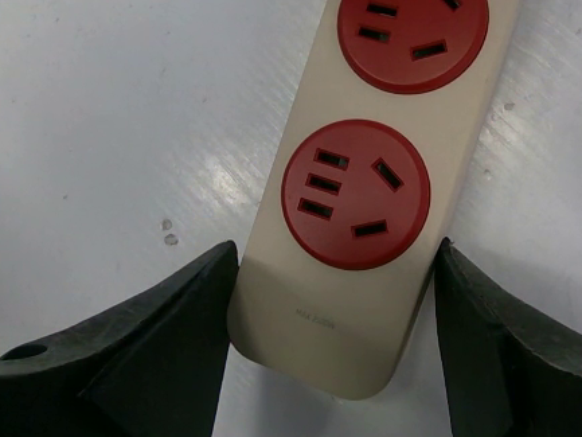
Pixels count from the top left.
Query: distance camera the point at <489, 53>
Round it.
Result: 12 centimeters
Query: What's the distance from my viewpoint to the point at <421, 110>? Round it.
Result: 12 centimeters
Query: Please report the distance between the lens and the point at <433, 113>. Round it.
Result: 12 centimeters
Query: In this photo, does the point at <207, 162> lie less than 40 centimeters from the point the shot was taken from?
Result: yep
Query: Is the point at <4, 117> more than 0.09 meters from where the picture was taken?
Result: yep
